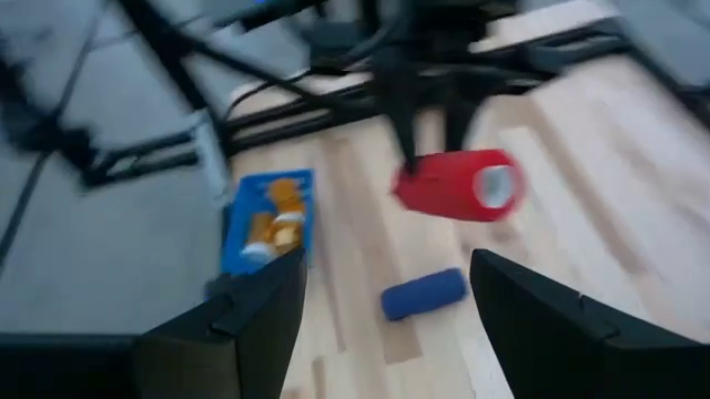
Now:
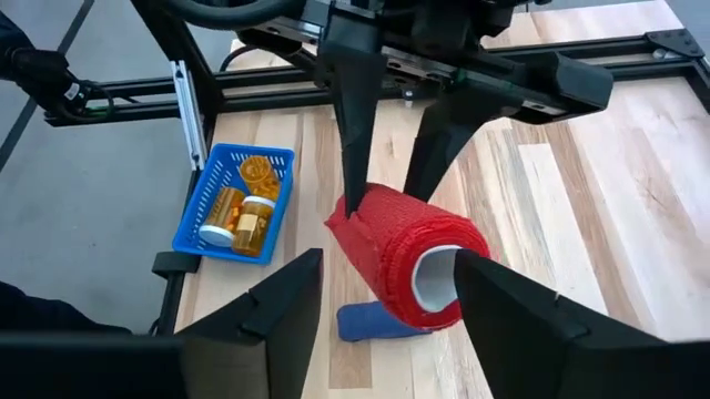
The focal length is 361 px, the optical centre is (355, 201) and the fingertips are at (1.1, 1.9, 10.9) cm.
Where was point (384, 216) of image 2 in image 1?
[441, 165]
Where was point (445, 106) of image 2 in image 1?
[457, 92]
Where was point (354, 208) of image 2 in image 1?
[412, 173]
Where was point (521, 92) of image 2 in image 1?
[507, 74]
